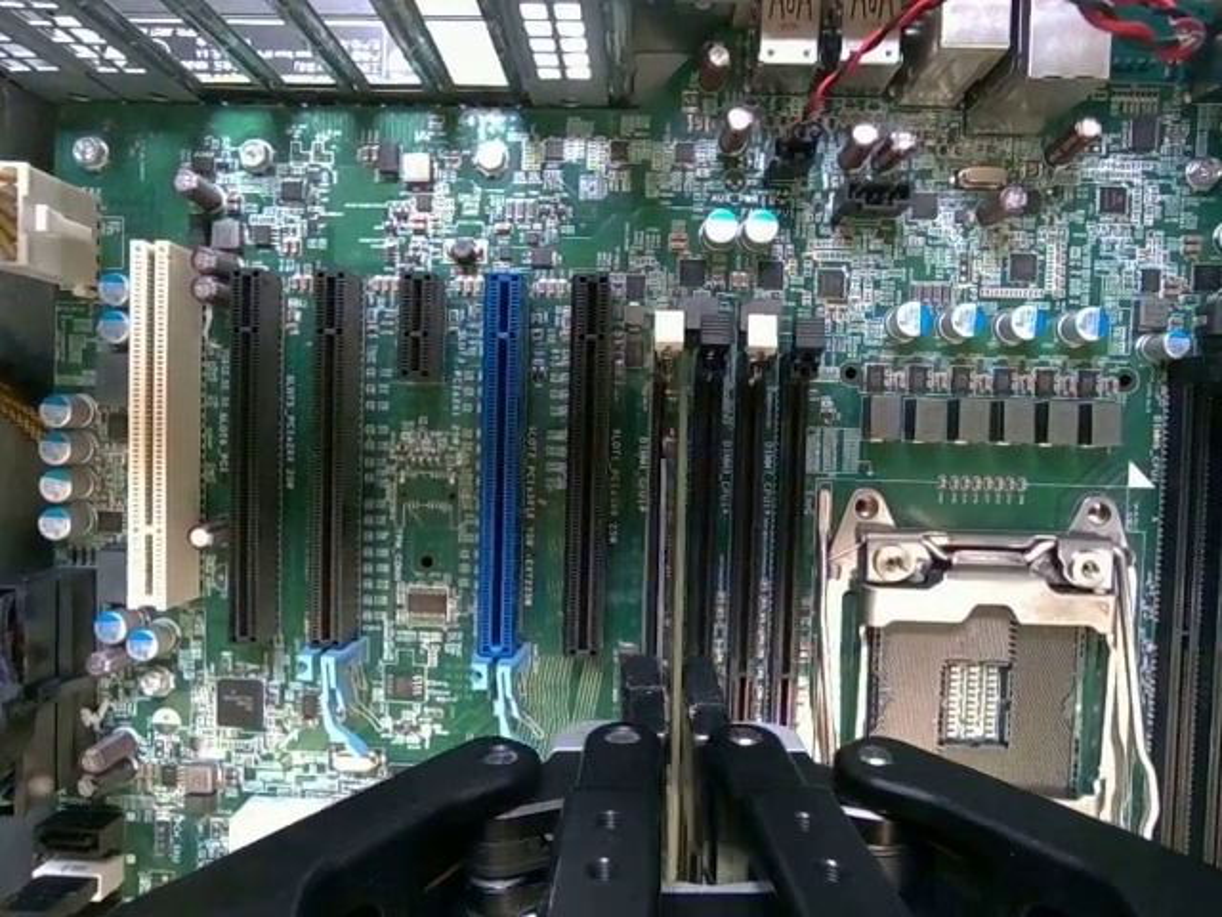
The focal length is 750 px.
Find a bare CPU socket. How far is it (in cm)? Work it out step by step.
Pixel: (984, 667)
Endpoints: (866, 642), (1106, 648)
Apparent size = sqrt((1106 - 866)**2 + (648 - 642)**2) = 240 px
Physical size ~ 5.8 cm
Distance = focal length * physical size / apparent size = 750 * 5.8 / 240 = 18.1 cm
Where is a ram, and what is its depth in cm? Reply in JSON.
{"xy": [673, 499], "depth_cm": 18.1}
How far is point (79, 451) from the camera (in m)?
0.182
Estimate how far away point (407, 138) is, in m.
0.183
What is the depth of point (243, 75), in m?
0.172
